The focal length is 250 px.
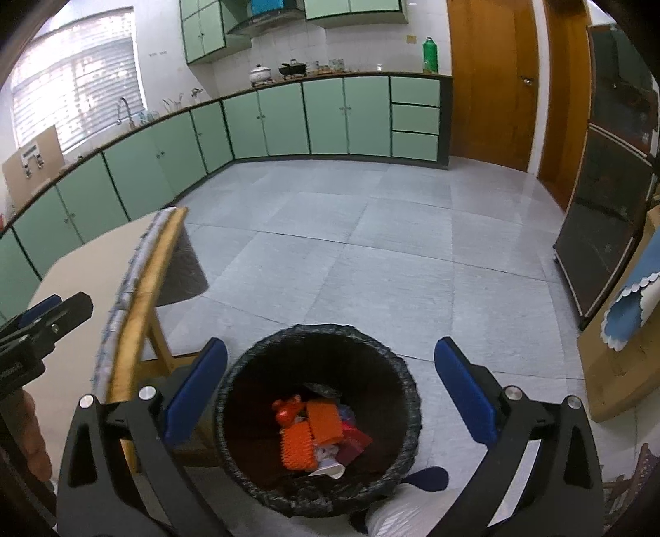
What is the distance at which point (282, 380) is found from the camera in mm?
483

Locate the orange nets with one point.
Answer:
(309,438)

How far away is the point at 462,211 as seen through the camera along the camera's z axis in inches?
49.76

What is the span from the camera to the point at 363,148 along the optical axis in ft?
6.15

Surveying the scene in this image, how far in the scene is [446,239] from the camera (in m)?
1.09

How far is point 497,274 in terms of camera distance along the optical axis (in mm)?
896

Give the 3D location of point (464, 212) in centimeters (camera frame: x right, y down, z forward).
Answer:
(74.3, -32.4, 125.4)

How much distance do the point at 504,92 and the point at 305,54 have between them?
190.4 centimetres

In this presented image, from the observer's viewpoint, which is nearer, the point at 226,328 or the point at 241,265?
the point at 226,328

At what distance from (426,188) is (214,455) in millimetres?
1683

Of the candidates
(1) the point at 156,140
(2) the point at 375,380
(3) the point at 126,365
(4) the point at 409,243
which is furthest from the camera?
(1) the point at 156,140

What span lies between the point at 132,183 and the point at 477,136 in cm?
293.0

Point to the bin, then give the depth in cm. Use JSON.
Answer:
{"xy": [404, 388], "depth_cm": 35.7}

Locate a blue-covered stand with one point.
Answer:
[635,306]

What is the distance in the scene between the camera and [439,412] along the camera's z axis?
1.845ft

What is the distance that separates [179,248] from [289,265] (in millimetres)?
556

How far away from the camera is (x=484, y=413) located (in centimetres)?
6.7

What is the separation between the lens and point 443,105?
1.39m

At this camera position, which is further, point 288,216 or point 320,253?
point 288,216

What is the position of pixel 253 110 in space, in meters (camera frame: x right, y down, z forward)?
(-0.722, -1.471, 1.915)
